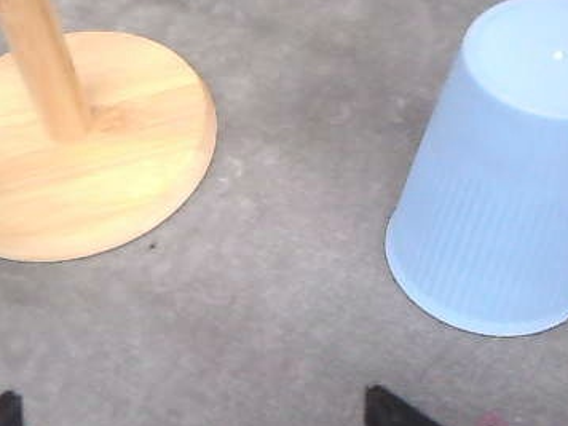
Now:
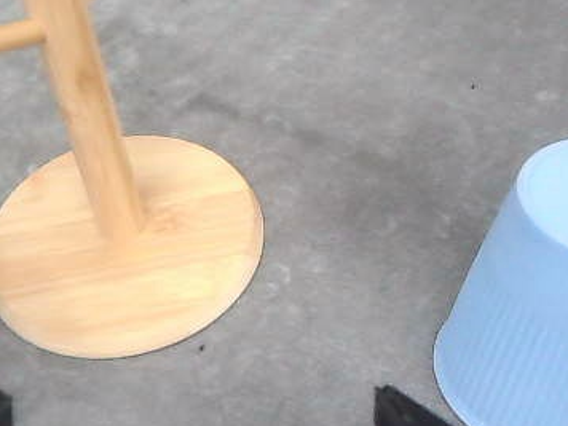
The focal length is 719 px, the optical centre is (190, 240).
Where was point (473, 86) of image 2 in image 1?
out of view
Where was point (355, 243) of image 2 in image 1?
[308, 132]
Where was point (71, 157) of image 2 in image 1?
[10, 57]
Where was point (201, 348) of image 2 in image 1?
[152, 246]
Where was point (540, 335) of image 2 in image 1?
[487, 205]
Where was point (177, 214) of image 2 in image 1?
[124, 111]
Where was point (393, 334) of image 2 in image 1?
[346, 221]
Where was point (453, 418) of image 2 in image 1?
[406, 300]
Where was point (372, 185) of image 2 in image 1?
[326, 73]
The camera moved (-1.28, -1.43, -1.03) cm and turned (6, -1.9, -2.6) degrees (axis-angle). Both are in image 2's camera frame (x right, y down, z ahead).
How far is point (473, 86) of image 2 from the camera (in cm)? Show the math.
Match in image 1: out of view, so can't triangulate
Depth by eye ≈ 44.1 cm
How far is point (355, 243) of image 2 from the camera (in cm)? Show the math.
Match in image 1: (308, 132)
Lens distortion: small
Corrected for the turn = (308, 132) rotated by (-6, 1.9, 2.6) degrees = (334, 214)
Parallax in y = 214 - 243 = -29 px
Pixels from centre = 214 - 240 = -26 px
Depth = (focal length · move down - pixels from centre · move ahead) / parallax = (719 · (-1.43) - (-26) · (-1.03)) / (-29) = (-1028.17 - 26.78) / (-29) = -1054.95 / (-29) = 36.4 cm
